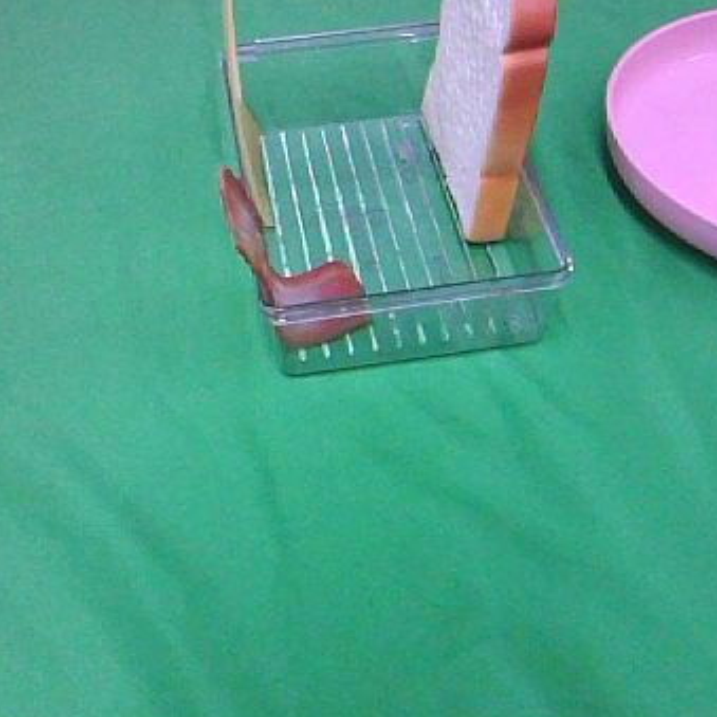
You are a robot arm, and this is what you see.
Input: How far are the gripper fingertips from the bread slice?
Output: 37.4 cm
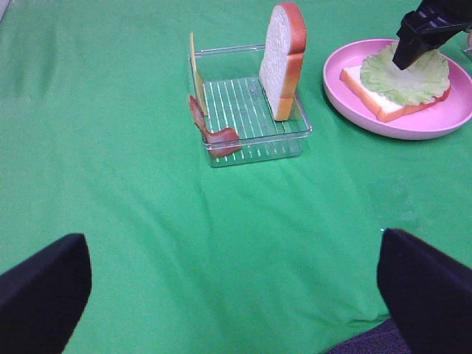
Input: How far are the gripper fingertips from the bread slice located at column 285, row 38?
Output: 37.4 cm
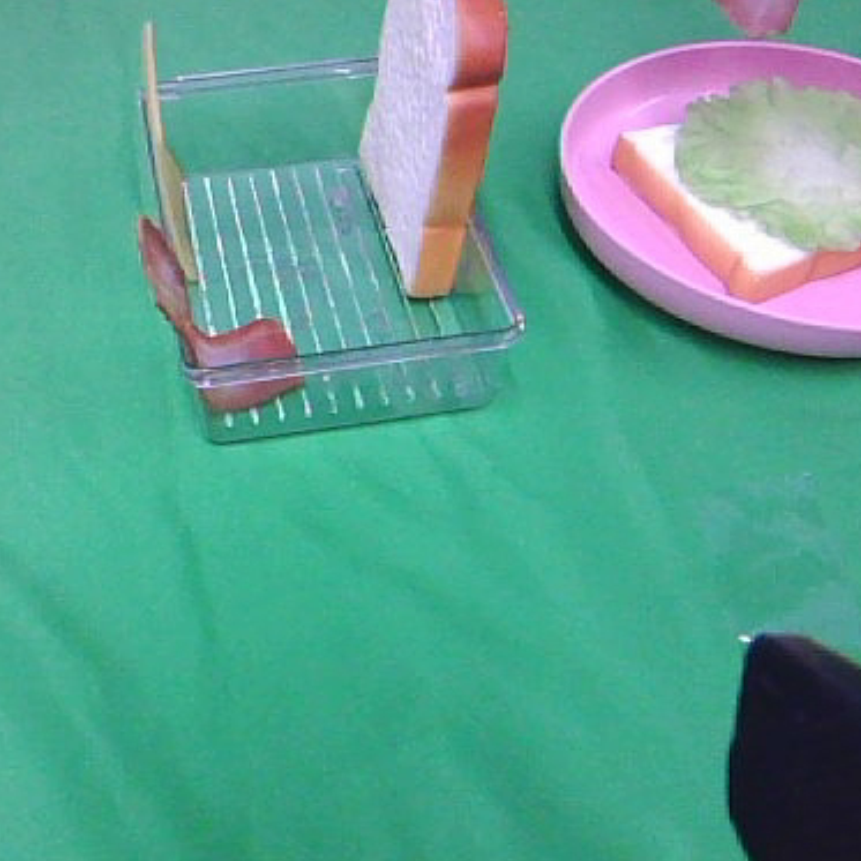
Input: How far are the gripper fingertips from the bread slice located at column 442, row 40?
Output: 37.5 cm
